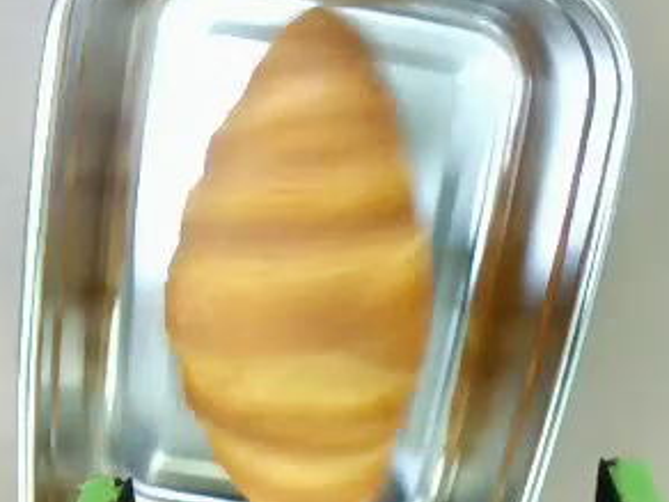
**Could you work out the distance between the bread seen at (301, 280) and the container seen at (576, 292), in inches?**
Approx. 2.5 in

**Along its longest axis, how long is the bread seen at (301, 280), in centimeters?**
Approx. 11.9 cm

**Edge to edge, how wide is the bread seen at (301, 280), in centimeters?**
Approx. 6.3 cm

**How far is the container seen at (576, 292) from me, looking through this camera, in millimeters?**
Approx. 181 mm

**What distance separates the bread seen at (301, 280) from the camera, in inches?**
Approx. 7.2 in

